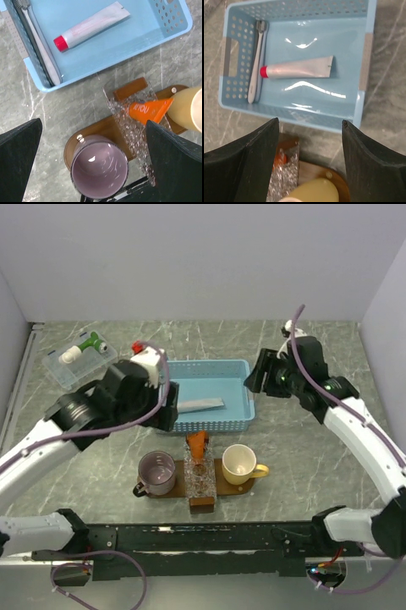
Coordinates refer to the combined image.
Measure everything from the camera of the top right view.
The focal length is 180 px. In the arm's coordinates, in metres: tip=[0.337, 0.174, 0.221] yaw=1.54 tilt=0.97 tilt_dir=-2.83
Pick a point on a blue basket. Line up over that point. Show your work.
Blue basket: at (311, 10)
Going straight down, the gripper lands at: (363, 112)
Gap right in the image ≈ -0.086 m
Gap up in the image ≈ 0.188 m
Image right, in the arm's axes = (cos(yaw), sin(yaw)) = (cos(1.54), sin(1.54)) = (0.031, 1.000)
Image up, in the arm's axes = (-sin(yaw), cos(yaw)) = (-1.000, 0.031)
Move = gap right × image right + gap up × image up = -0.086 × (0.031, 1.000) + 0.188 × (-1.000, 0.031) = (-0.191, -0.080) m
Goal = tip + move = (0.337, 0.174) + (-0.191, -0.080) = (0.146, 0.094) m
Length of the move = √((-0.191)² + (-0.080)²) = 0.207 m
Lined up before moving (within 0.02 m)? 0.207 ≥ 0.02, so no
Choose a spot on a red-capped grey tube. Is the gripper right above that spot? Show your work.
Red-capped grey tube: at (299, 67)
Going straight down, the gripper lands at: (363, 112)
Gap right in the image ≈ -0.123 m
Gap up in the image ≈ 0.088 m
Image right, in the arm's axes = (cos(yaw), sin(yaw)) = (cos(1.54), sin(1.54)) = (0.031, 1.000)
Image up, in the arm's axes = (-sin(yaw), cos(yaw)) = (-1.000, 0.031)
Move = gap right × image right + gap up × image up = -0.123 × (0.031, 1.000) + 0.088 × (-1.000, 0.031) = (-0.092, -0.120) m
Goal = tip + move = (0.337, 0.174) + (-0.092, -0.120) = (0.245, 0.054) m
Length of the move = √((-0.092)² + (-0.120)²) = 0.151 m
Lined up (within 0.02 m)? 0.151 ≥ 0.02, so no
